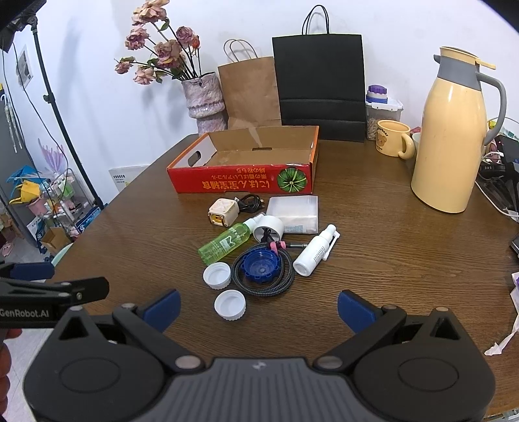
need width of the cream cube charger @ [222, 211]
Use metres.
My estimate is 0.057 metres.
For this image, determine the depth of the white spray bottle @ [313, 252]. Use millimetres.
I'd estimate 333 millimetres.
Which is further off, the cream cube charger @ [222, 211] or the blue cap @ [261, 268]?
That's the cream cube charger.
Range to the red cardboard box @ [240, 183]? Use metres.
Close to 0.496 metres.
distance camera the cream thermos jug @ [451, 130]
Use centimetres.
28.0 centimetres, roughly.
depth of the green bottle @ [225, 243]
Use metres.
About 0.371 metres.
